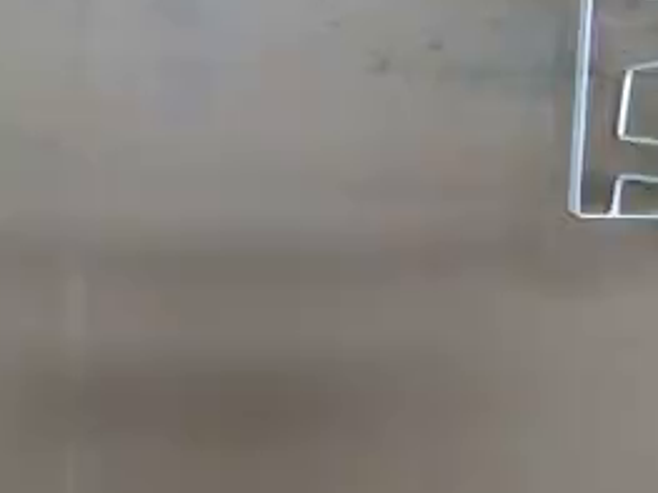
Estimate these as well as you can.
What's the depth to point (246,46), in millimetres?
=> 588
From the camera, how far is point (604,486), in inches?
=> 26.5
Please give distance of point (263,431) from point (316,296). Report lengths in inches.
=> 3.8
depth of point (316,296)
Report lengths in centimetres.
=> 62.2
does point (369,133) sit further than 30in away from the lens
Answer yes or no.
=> No.
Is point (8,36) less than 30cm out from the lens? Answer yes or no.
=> No.
